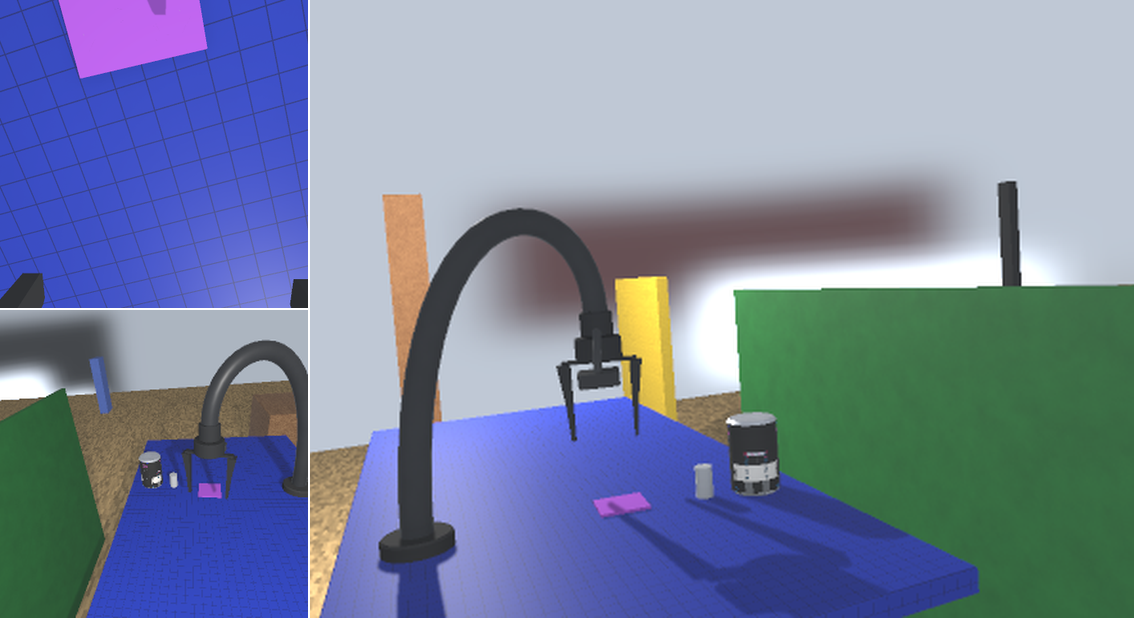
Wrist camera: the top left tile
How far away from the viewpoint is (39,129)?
17.4 centimetres

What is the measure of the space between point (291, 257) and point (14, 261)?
18.4cm

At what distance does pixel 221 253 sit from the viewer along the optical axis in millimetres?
191

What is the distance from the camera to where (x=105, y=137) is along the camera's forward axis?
6.85 inches

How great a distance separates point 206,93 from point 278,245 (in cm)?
10.9

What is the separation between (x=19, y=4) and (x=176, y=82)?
9.4 cm

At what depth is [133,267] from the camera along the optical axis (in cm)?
19.6

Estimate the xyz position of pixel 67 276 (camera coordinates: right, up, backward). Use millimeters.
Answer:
(-59, -83, -200)

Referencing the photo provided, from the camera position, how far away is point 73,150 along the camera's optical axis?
0.580 feet

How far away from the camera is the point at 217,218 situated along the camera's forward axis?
0.185 metres

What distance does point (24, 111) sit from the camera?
0.564 ft

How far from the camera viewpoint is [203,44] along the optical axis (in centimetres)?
15.5

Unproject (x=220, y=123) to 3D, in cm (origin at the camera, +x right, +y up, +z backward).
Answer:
(3.8, 1.8, -16.9)

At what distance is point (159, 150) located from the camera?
6.88 inches

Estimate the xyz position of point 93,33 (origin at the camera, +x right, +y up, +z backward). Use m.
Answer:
(-0.032, 0.064, -0.156)

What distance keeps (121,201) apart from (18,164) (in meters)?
0.068

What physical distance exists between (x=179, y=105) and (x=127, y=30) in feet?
0.161
